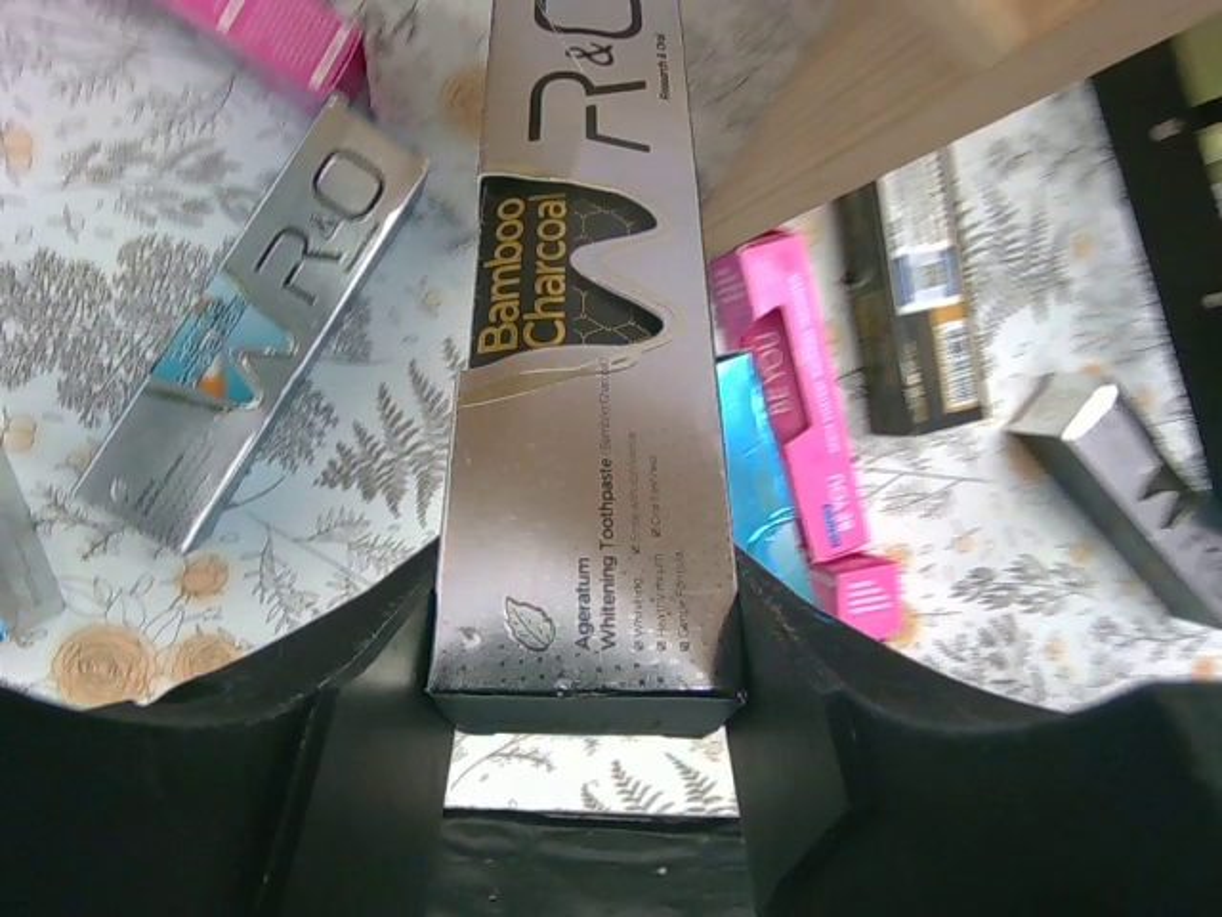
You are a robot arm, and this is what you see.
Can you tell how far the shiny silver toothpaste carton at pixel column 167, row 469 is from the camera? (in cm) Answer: approximately 28.8 cm
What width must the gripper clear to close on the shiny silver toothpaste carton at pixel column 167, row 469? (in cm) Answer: approximately 4.7 cm
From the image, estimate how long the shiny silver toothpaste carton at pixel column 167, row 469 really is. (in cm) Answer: approximately 18.1 cm
